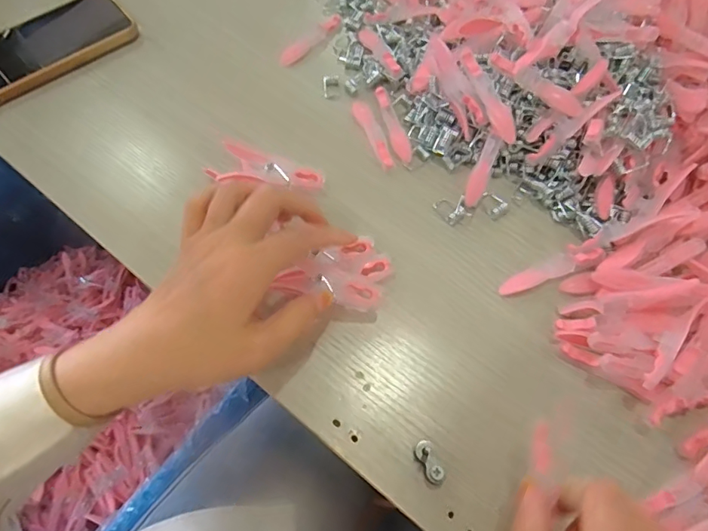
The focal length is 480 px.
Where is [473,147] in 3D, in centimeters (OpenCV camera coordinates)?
(9.4, -9.2, 37.2)

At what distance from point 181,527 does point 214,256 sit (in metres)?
0.29

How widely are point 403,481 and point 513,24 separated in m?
0.35

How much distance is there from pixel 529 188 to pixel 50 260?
0.95m

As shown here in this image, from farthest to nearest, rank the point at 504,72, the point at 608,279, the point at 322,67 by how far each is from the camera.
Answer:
the point at 322,67
the point at 504,72
the point at 608,279

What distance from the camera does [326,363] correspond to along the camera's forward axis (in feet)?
1.02

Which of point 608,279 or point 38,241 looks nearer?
point 608,279

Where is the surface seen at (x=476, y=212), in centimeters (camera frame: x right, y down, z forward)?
(9.4, -4.1, 36.4)

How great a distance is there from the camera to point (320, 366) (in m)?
0.31

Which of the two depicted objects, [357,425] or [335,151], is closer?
[357,425]

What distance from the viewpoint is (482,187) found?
35.8 centimetres

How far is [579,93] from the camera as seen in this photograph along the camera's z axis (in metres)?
0.36

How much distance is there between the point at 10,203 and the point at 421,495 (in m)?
0.94

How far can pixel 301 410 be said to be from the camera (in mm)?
298

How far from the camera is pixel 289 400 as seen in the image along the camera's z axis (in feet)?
0.99

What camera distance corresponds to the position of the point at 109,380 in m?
0.24

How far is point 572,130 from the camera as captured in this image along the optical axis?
0.35 metres

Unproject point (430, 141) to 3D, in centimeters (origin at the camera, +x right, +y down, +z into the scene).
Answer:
(6.2, -10.0, 38.2)

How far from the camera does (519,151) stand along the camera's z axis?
1.215 feet

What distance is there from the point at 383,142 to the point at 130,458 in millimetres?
644

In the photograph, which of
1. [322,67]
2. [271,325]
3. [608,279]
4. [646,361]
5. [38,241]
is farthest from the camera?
[38,241]

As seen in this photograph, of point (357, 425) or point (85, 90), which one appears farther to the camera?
point (85, 90)

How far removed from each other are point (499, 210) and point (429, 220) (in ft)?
0.17
